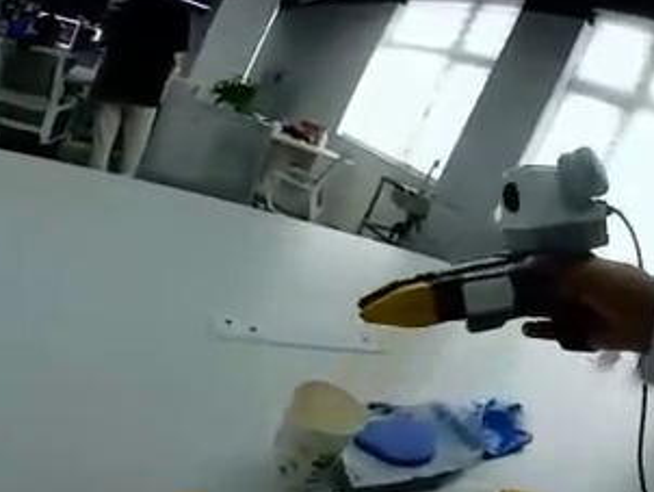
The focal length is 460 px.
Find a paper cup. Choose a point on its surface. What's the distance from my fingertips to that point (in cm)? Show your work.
Where the fingertips would meet: at (352, 475), depth ~ 12.4 cm
Paper cup: at (330, 406), depth ~ 38.5 cm
Ahead = object depth - fingertip depth = 38.5 - 12.4 = 26.1 cm
Right of the fingertips ~ -2.4 cm
Down from the fingertips ~ 4.1 cm
Distance = sqrt(ahead**2 + right**2 + down**2) = sqrt(26.1**2 + (-2.4)**2 + 4.1**2) = 26.5 cm
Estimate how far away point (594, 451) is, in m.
0.70
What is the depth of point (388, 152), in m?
4.04
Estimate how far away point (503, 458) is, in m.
0.57
